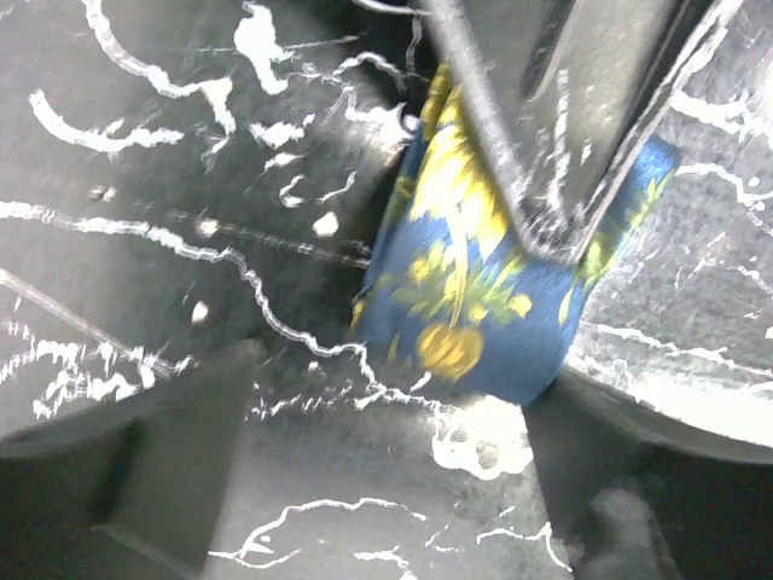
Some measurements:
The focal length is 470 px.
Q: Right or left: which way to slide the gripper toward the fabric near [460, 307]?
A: Right.
